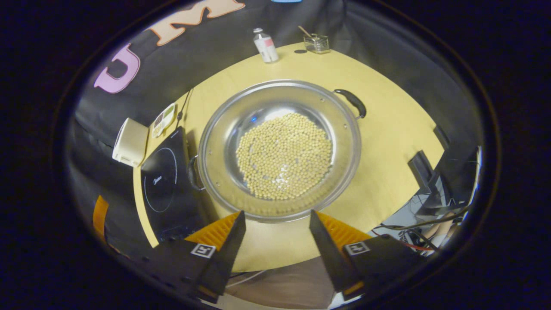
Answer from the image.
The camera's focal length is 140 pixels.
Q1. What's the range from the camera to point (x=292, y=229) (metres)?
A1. 0.220 metres from the camera.

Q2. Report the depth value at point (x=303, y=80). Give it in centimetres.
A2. 33.2 centimetres, roughly.

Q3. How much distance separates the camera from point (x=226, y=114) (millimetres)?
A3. Point (x=226, y=114) sits about 262 millimetres away.

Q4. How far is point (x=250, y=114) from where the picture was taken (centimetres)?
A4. It's about 29.0 centimetres away.

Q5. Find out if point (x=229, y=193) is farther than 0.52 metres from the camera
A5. no

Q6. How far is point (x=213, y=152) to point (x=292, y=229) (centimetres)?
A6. About 22.4 centimetres apart.

